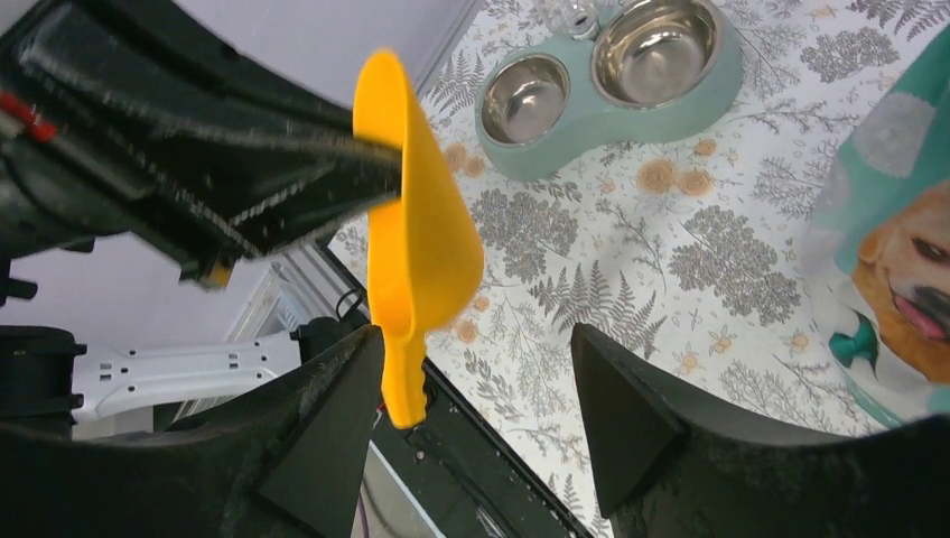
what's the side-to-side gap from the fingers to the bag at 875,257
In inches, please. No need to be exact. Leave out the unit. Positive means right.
+7
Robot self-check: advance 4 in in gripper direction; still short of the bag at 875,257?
No.
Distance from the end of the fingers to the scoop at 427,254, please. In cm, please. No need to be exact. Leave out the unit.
4
